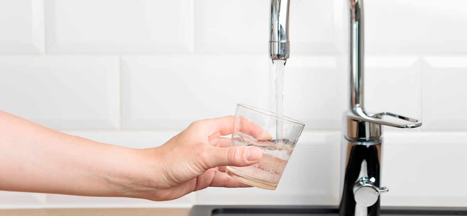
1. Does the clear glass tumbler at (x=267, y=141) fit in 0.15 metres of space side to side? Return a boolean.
True
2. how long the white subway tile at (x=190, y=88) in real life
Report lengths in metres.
0.221 metres.
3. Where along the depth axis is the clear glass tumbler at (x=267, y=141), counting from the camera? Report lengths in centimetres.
50.2 centimetres.
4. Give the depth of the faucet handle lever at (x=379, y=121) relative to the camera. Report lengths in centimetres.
54.2 centimetres.
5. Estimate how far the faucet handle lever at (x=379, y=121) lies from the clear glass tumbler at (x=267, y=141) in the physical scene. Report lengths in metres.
0.142 metres.
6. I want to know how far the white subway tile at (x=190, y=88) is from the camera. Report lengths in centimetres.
69.6 centimetres.
